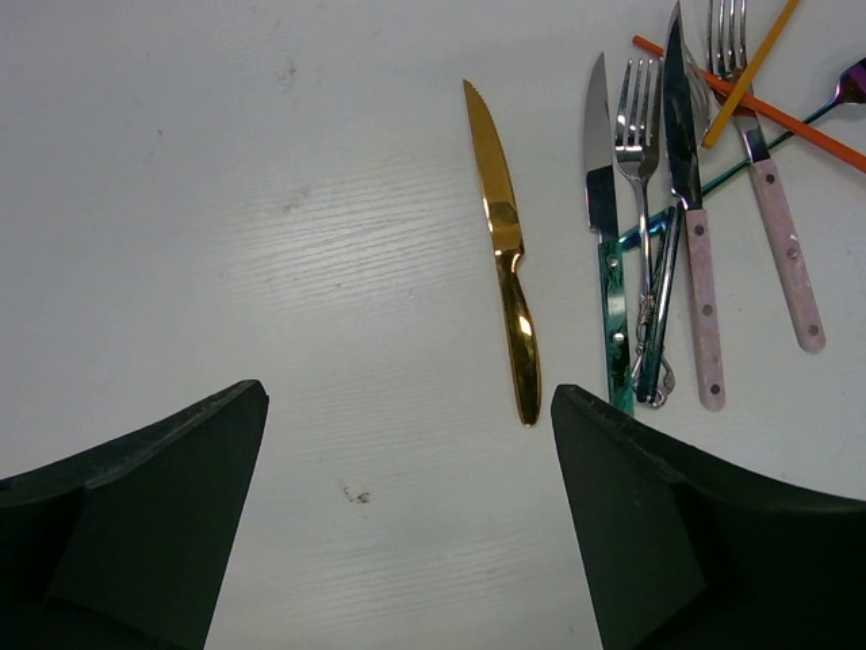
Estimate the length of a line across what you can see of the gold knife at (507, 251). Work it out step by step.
Physical size ≈ 20.3 cm
Endpoints: (481, 96), (536, 422)
Size in pixels = √((536 − 481)² + (422 − 96)²) = 331 px
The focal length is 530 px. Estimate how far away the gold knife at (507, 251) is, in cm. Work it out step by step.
Depth = focal length × physical size ÷ size in pixels = 530 × 20.3 ÷ 331 = 32.5 cm
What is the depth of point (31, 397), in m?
0.335
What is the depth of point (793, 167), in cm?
31.4
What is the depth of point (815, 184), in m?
0.313
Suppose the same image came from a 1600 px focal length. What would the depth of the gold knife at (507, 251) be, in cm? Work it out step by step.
Depth = focal length × physical size ÷ size in pixels = 1600 × 20.3 ÷ 331 = 98.1 cm
